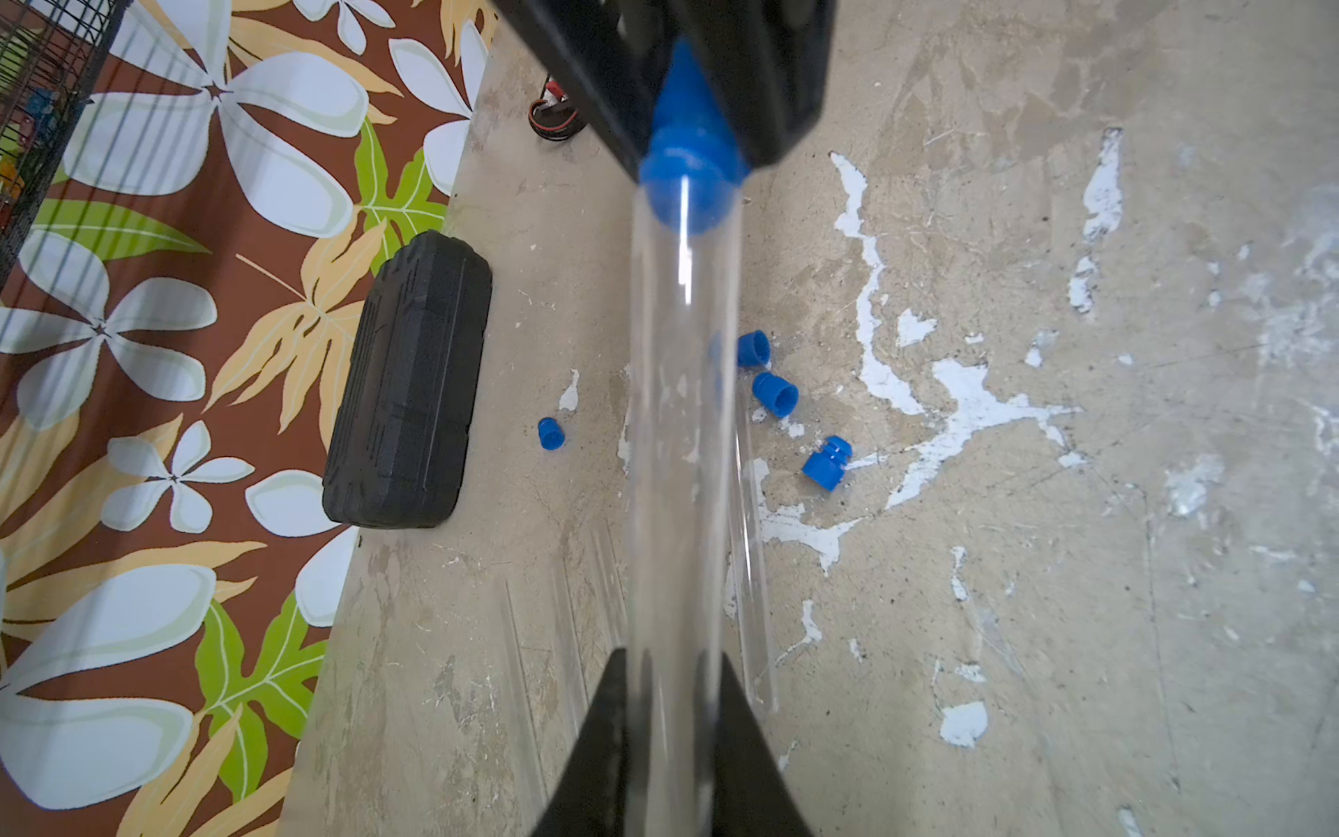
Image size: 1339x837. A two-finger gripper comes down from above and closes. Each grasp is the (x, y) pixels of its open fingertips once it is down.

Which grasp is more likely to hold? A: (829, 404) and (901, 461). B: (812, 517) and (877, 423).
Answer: B

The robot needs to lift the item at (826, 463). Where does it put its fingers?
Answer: [[802, 442], [871, 488]]

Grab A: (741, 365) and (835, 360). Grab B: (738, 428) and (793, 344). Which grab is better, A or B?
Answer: B

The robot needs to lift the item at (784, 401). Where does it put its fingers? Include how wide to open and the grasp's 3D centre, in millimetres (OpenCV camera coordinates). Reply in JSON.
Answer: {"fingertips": [[755, 429], [798, 360]], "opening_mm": 38, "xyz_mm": [55, -8, 235]}

